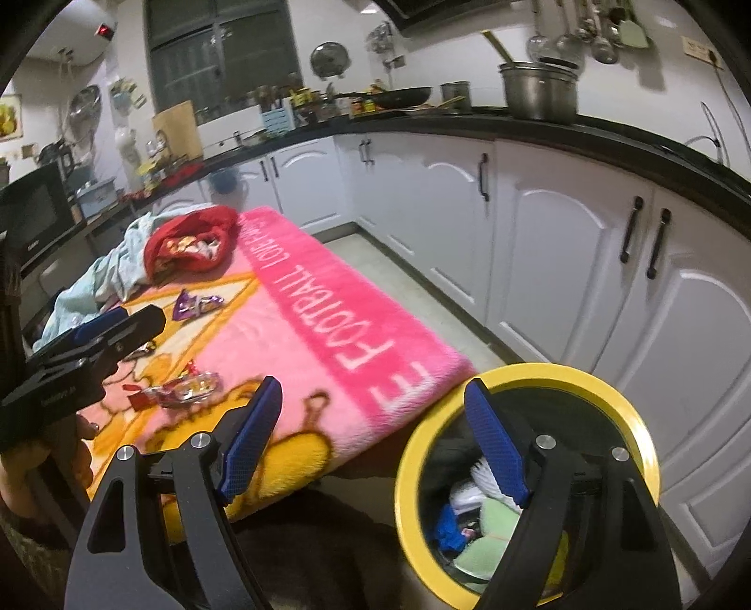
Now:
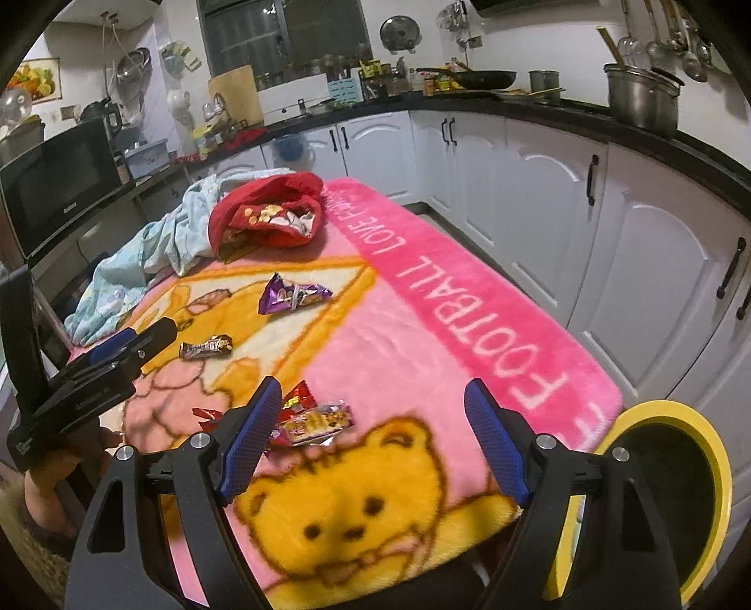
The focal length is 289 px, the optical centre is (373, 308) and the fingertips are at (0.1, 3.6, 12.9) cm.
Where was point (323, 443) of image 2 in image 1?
[201, 401]
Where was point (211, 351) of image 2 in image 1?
[141, 351]
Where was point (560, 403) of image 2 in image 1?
[381, 364]
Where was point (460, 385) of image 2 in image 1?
[297, 355]
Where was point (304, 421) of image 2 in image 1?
[188, 385]
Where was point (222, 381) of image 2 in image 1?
[146, 371]
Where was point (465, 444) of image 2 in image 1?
[293, 395]
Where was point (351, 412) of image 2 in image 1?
[220, 378]
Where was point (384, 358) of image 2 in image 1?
[249, 341]
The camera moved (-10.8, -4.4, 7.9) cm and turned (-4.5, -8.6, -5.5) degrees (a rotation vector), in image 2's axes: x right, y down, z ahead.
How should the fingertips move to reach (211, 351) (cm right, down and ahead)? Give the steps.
Match in image 1: (141, 351)
Lens distortion: noticeable, but triangulation still works here
Corrected for the turn = (141, 351) rotated by (4.5, 8.6, 5.5) degrees = (204, 307)
Disparity in y = 307 - 351 = -44 px
Pixels from centre = 307 - 308 = -1 px
Depth = (focal length × move down - pixels from centre × move ahead) / disparity = (289 × (-4.4) - (-1) × 7.9) / (-44) = (-1271.6 - (-7.9)) / (-44) = -1263.7 / (-44) = 28.7 cm
Right of the camera ≈ -18.2 cm
Down from the camera ≈ 4.8 cm
Offset = (right, down, depth) - fingertips = (-18.2, 4.8, 28.7) - (0.1, 3.6, 12.9) = (-18.3, 1.2, 15.8) cm
Would closing now pinch that exact spot? no
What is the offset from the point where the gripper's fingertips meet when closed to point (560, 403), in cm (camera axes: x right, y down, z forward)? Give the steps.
Match in image 1: (381, 364)
Lens distortion: too large to triangulate
Depth by eye ≈ 18.7 cm
Right of the camera ≈ 15.1 cm
Down from the camera ≈ 7.7 cm
Offset = (right, down, depth) - fingertips = (15.1, 7.7, 18.7) - (0.1, 3.6, 12.9) = (15.0, 4.1, 5.8) cm
Would closing now pinch that exact spot? no
